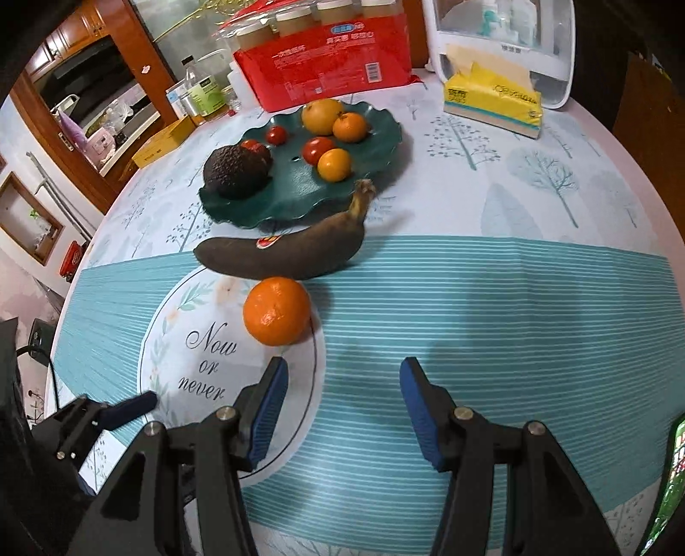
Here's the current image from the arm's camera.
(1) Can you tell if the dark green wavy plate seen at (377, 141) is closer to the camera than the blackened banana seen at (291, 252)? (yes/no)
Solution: No.
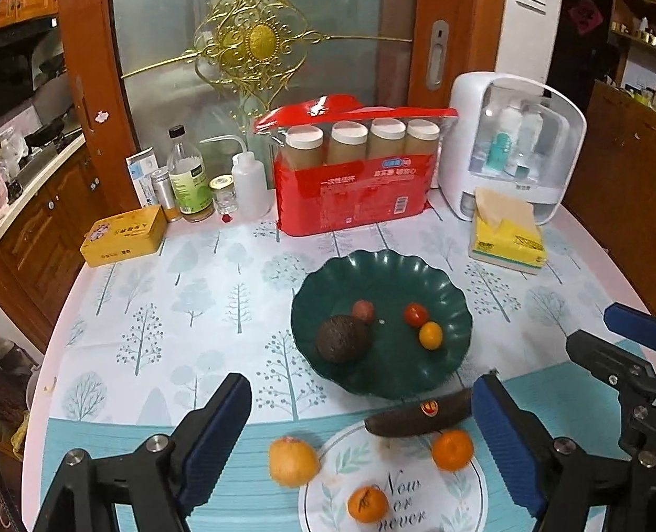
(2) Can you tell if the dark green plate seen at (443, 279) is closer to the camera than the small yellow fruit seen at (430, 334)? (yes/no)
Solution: No.
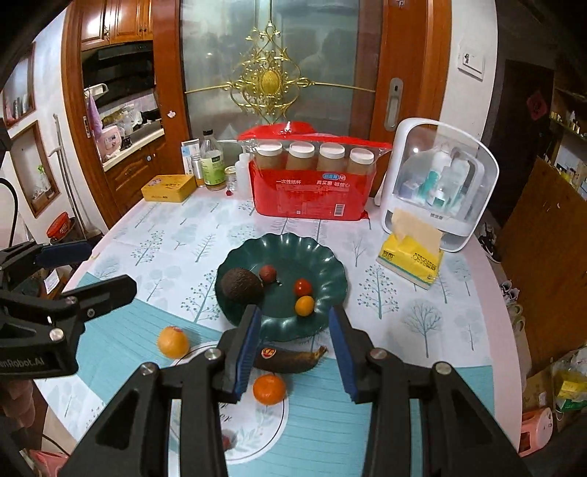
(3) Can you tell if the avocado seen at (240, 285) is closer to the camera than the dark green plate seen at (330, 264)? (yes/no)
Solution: Yes.
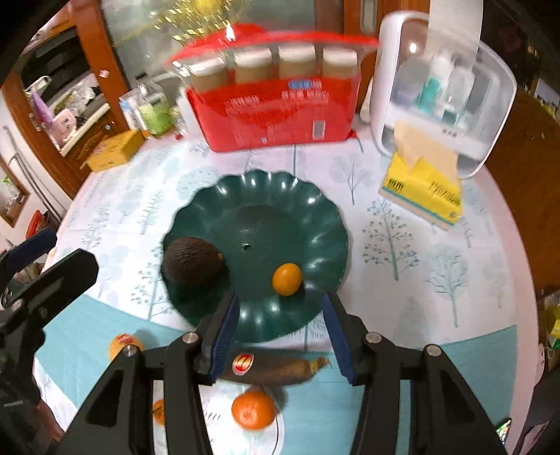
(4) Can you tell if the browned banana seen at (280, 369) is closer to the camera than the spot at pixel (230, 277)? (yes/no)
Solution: Yes.
